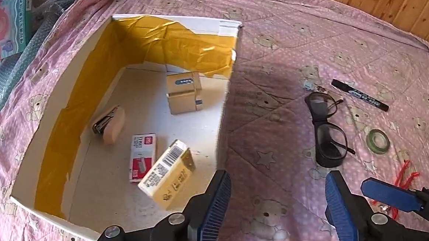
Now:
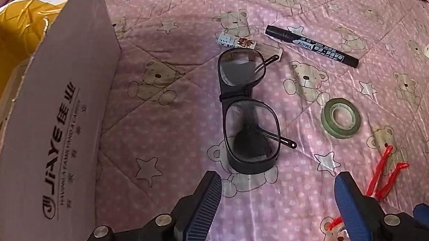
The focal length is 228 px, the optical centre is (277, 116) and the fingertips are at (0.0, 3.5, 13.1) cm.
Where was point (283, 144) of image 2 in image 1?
[348, 151]
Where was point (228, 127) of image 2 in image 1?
[319, 138]
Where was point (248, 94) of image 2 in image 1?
[328, 121]
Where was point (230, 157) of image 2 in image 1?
[318, 156]
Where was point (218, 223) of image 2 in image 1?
[309, 194]
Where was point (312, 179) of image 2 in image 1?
[362, 174]
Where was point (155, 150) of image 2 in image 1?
[270, 147]
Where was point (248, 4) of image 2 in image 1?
[319, 62]
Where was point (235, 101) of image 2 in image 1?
[321, 124]
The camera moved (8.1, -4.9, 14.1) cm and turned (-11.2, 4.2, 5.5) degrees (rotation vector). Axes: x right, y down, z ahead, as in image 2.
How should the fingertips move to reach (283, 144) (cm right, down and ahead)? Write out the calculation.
In image 1: (348, 151)
Lens distortion: too large to triangulate
Depth by eye ≈ 21.0 cm
Right of the camera = (x - centre x) × depth / focal length = (283 - 277) × 21.0 / 228 = 0.6 cm
Down from the camera = (y - centre y) × depth / focal length = (144 - 116) × 21.0 / 228 = 2.6 cm
From the fingertips = (right, down, depth) - fingertips = (0.6, 2.6, 21.0) - (0.0, 3.5, 13.1) = (0.6, -0.9, 7.9) cm
Between the fingers? no
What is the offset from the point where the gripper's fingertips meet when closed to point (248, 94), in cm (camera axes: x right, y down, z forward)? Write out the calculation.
In image 1: (328, 121)
Lens distortion: small
Without the rotation = (328, 121) rotated by (11.2, -4.2, -5.5) degrees = (309, 72)
Disparity in x = 309 - 248 = 61 px
Pixels from centre = 309 - 277 = 32 px
Depth = (focal length × move right - pixels from centre × move ahead) / disparity = (228 × 8.1 - 32 × 14.1) / 61 = (1846.8 - 451.2) / 61 = 1395.6 / 61 = 22.9 cm
Right of the camera = (x - centre x) × depth / focal length = (248 - 277) × 22.9 / 228 = -2.9 cm
Down from the camera = (y - centre y) × depth / focal length = (94 - 116) × 22.9 / 228 = -2.2 cm
From the fingertips = (right, down, depth) - fingertips = (-2.9, -2.2, 22.9) - (0.0, 3.5, 13.1) = (-2.9, -5.7, 9.8) cm
Between the fingers? no
